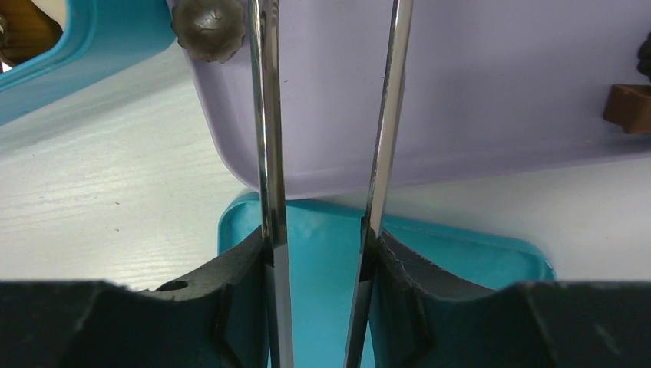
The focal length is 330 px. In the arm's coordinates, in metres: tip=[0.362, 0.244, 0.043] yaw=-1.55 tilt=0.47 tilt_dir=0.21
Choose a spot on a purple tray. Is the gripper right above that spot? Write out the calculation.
Purple tray: pixel (516, 61)
Going straight down, the gripper lands at: (325, 197)
Error right in the picture ≈ 0.080 m
Error up in the picture ≈ 0.068 m
Picture right, in the arm's axes = (cos(yaw), sin(yaw)) = (cos(-1.55), sin(-1.55)) = (0.021, -1.000)
Picture up, in the arm's axes = (-sin(yaw), cos(yaw)) = (1.000, 0.021)
Move = error right × picture right + error up × picture up = 0.080 × (0.021, -1.000) + 0.068 × (1.000, 0.021) = (0.070, -0.079) m
New position = tip + move = (0.362, 0.244) + (0.070, -0.079) = (0.432, 0.165) m
Distance to move = √(0.070² + (-0.079)²) = 0.106 m
Lined up (within 0.02 m)? 0.106 ≥ 0.02, so no
